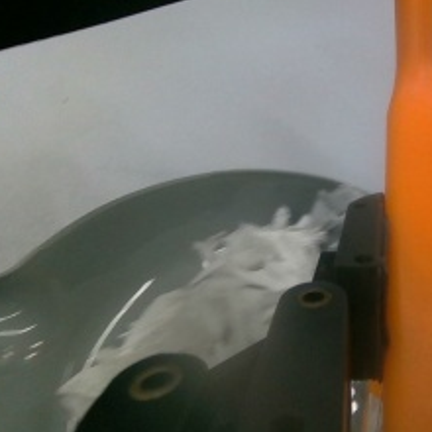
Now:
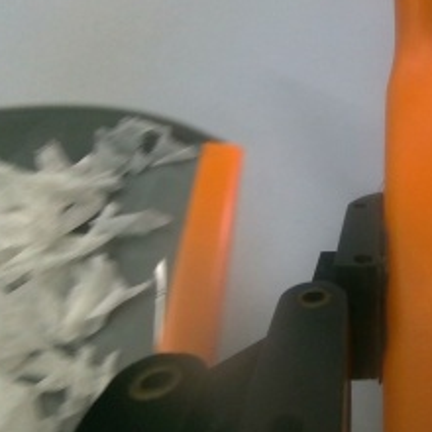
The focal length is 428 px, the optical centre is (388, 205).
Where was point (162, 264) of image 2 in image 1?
hidden
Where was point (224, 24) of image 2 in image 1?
[361, 106]
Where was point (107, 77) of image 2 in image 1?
[269, 150]
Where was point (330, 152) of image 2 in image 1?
out of view
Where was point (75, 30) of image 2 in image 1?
[240, 105]
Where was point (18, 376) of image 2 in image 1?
hidden
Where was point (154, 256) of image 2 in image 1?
hidden
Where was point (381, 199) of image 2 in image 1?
on the gripper
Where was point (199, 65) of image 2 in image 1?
[344, 144]
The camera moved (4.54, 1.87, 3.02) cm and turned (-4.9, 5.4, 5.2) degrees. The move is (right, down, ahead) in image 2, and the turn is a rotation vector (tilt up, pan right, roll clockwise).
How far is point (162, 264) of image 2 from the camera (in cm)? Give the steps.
In image 1: hidden, so can't triangulate
Estimated depth ≈ 15.8 cm
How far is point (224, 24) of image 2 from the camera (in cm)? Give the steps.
In image 1: (361, 106)
Lens distortion: small
Corrected for the turn = (361, 106) rotated by (4.9, -5.4, -5.2) degrees = (308, 70)
Shift in x = 308 − 224 = 84 px
Pixels from centre = 308 − 388 = -80 px
Depth = (focal length × move right − pixels from centre × move ahead) / shift = (428 × 4.54 − (-80) × 3.02) / 84 = (1943.12 − (-241.6)) / 84 = 2184.72 / 84 = 26.0 cm
